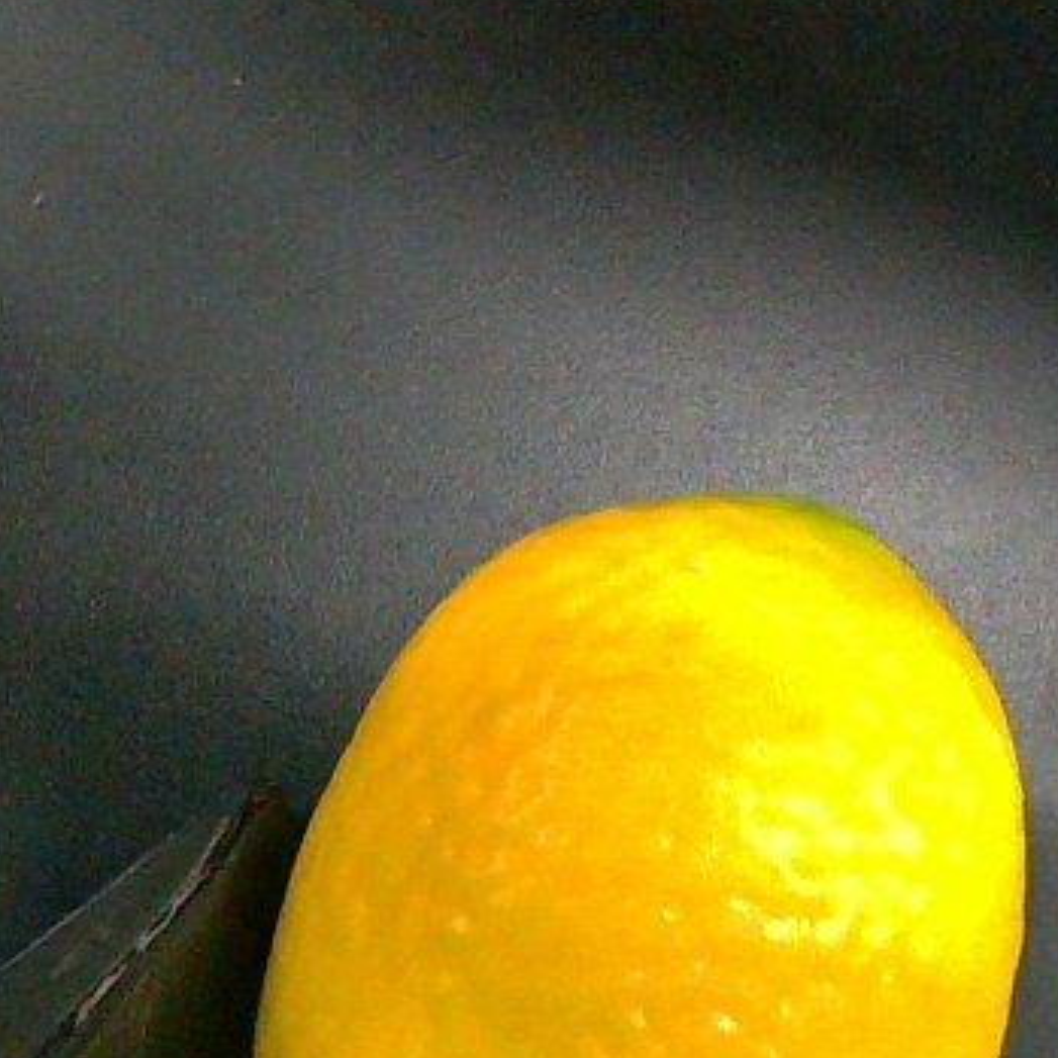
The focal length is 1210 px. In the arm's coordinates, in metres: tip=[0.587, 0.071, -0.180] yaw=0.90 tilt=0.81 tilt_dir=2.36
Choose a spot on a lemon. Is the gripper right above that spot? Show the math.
Lemon: pixel (644, 904)
Going straight down, the gripper lands at: (765, 825)
Gap right in the image ≈ -0.013 m
Gap up in the image ≈ -0.006 m
Image right, in the arm's axes = (cos(yaw), sin(yaw)) = (cos(0.90), sin(0.90)) = (0.622, 0.783)
Image up, in the arm's axes = (-sin(yaw), cos(yaw)) = (-0.783, 0.622)
Move = gap right × image right + gap up × image up = -0.013 × (0.622, 0.783) + (-0.006) × (-0.783, 0.622) = (-0.003, -0.014) m
Goal = tip + move = (0.587, 0.071) + (-0.003, -0.014) = (0.584, 0.057) m
Length of the move = √((-0.003)² + (-0.014)²) = 0.014 m
Lined up (within 0.02 m)? 0.014 < 0.02, so yes
